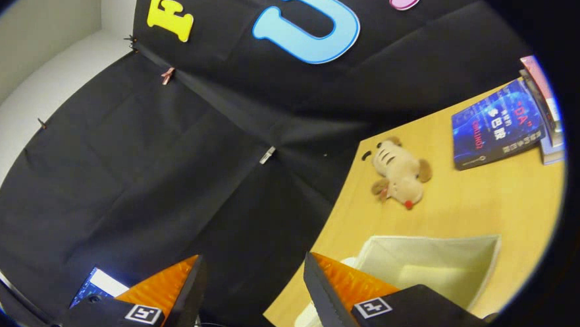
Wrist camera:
[request] What depth would a depth sensor at the camera report for the plush toy at (399,173)?
[reply] 472 millimeters
[request] Estimate the distance between the camera and the spot at pixel (228,215).
[reply] 892 millimeters
[request] I'd like the distance from the camera to the spot at pixel (211,76).
[reply] 1001 millimeters
[request] Farther one, the spot at pixel (297,312) or the spot at pixel (84,262)?
[reply] The spot at pixel (84,262)
[request] distance from camera to the spot at pixel (233,31)?
[reply] 705 millimeters
[request] How far is the spot at pixel (84,262) away from the plush toy at (399,173)?
[reply] 1178 millimeters
[request] I'd like to know which is nearer the camera: the spot at pixel (226,318) or the spot at pixel (263,150).
[reply] The spot at pixel (226,318)
